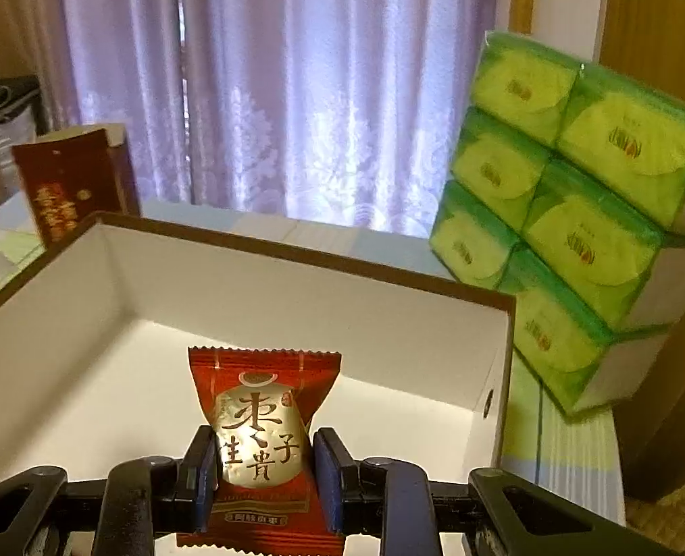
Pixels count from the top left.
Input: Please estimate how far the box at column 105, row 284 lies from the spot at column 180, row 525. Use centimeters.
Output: 39.0 centimeters
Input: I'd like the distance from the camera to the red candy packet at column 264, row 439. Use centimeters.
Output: 12.8 centimeters
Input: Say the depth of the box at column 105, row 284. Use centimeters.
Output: 42.8 centimeters
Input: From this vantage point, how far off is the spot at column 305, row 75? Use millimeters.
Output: 1343 millimeters
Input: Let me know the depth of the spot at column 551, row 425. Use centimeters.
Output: 38.6 centimeters
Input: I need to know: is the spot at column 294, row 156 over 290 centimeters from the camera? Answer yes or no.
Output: no
